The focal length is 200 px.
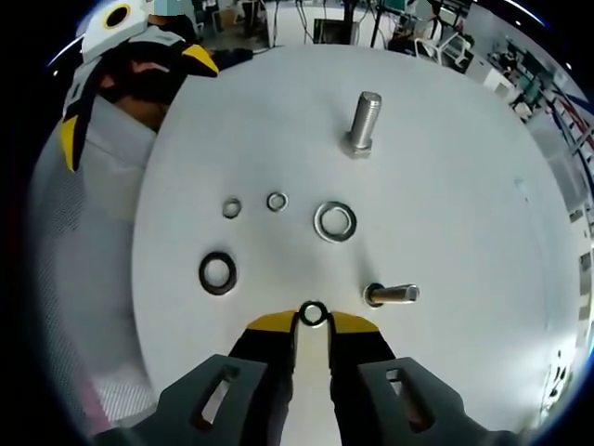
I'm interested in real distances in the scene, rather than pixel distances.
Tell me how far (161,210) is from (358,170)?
0.669ft

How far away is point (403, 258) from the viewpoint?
14.6 cm

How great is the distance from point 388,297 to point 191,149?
0.797ft

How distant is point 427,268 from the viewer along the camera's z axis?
0.142 metres

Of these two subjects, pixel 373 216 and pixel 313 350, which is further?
pixel 373 216

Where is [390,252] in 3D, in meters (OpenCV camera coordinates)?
(0.070, 0.021, 0.148)

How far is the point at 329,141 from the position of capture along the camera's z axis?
189mm

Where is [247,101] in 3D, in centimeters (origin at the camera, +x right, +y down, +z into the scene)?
(-7.7, -17.0, 22.1)

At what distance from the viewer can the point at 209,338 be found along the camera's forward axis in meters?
0.125

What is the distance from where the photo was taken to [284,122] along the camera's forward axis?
0.662 ft

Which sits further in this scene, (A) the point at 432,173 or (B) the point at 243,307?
(A) the point at 432,173

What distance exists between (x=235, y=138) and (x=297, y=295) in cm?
17.3

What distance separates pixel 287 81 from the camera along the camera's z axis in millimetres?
240

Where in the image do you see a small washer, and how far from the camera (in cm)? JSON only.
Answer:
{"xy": [312, 313], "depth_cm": 11.7}

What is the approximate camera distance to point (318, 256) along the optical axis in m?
0.148

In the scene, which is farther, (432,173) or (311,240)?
(432,173)

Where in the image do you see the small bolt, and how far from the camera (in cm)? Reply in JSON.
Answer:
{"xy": [393, 294], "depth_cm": 9.8}

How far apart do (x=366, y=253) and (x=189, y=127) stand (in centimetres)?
26.1

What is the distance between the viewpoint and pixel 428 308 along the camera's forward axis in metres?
0.130
